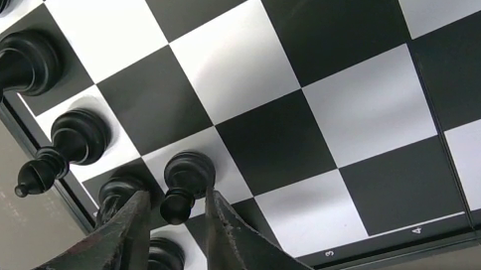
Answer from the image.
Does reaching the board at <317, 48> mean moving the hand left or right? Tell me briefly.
Right for the board.

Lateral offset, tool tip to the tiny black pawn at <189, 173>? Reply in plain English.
4 mm right to line up with the tiny black pawn at <189, 173>.

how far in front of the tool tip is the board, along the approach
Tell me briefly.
29 mm.

